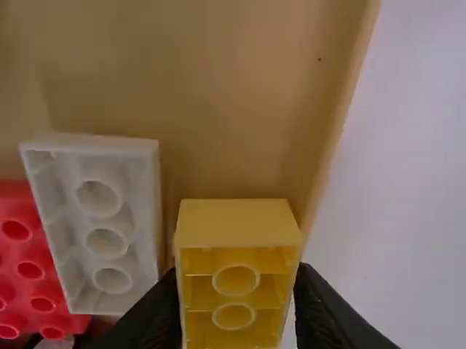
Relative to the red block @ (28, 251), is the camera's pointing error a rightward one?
yes
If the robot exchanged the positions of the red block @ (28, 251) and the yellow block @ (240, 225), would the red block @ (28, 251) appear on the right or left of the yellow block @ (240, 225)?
right
